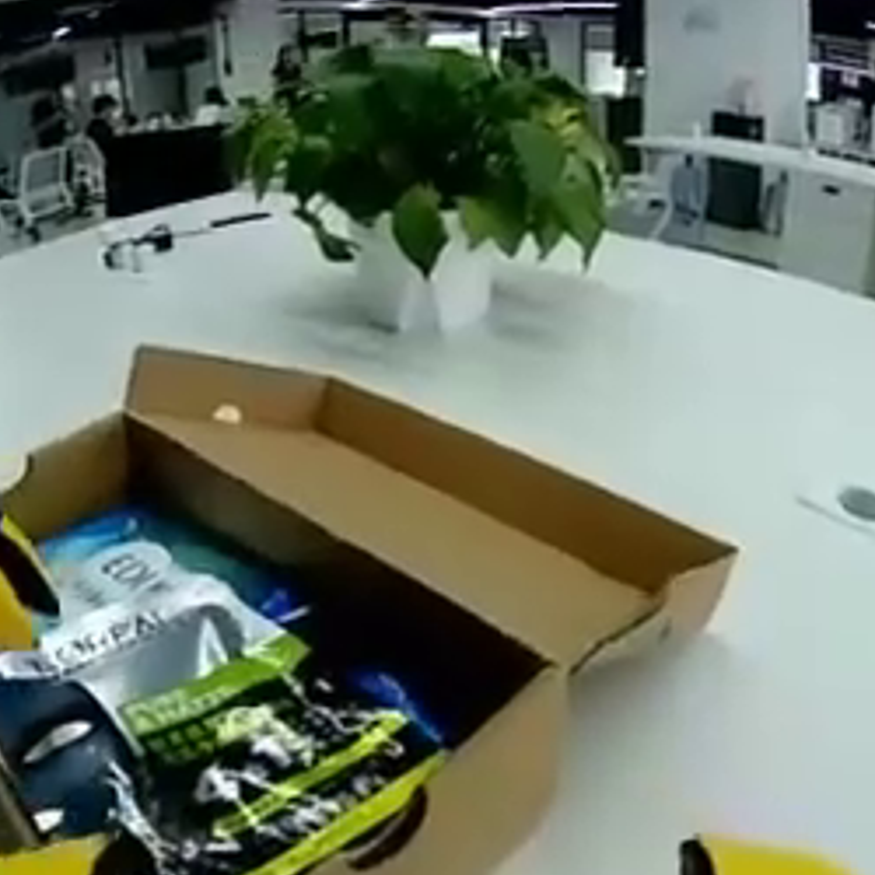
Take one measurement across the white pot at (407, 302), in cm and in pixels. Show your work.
True span ≈ 13.3 cm
Opposite edges: (359, 282), (491, 269)
Apparent span = √((491 - 359)² + (282 - 269)²) = 133 px
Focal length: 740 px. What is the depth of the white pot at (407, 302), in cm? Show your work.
Depth = focal length · true span / apparent span = 740 · 13.3 / 133 = 74.0 cm
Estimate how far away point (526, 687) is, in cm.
20.8
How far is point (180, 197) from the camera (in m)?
2.71
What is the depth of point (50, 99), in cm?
506.3
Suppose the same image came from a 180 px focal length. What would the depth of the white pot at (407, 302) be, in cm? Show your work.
Depth = focal length · true span / apparent span = 180 · 13.3 / 133 = 18.0 cm
